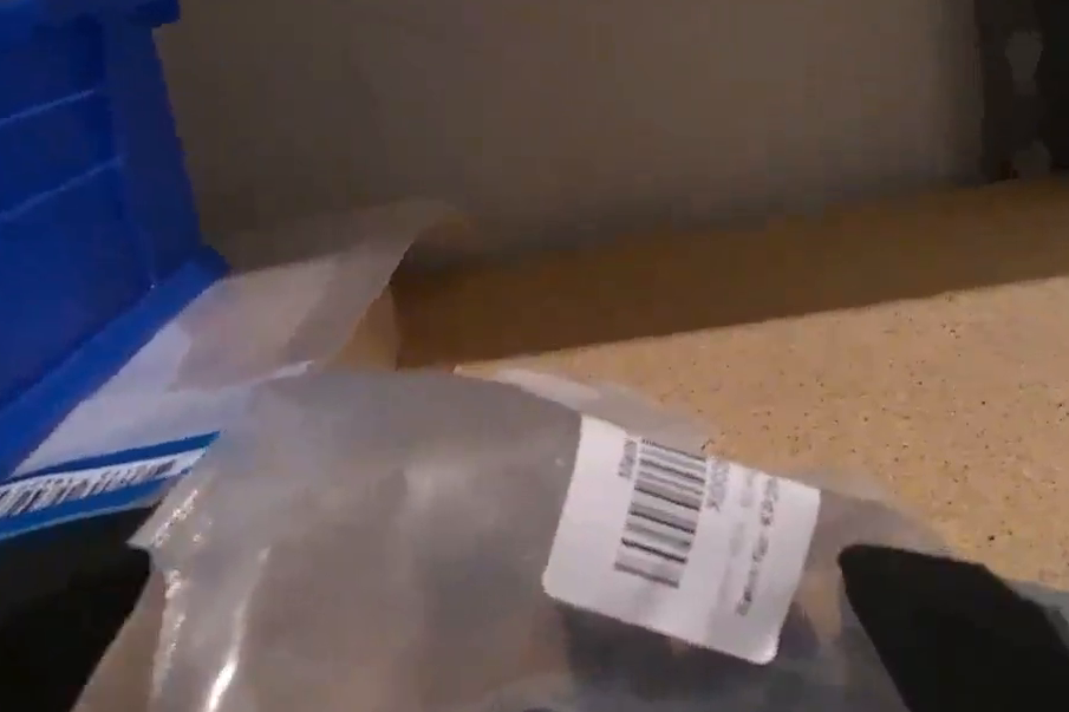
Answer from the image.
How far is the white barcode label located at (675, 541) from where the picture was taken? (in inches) around 5.1 in
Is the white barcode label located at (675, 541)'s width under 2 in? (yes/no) yes
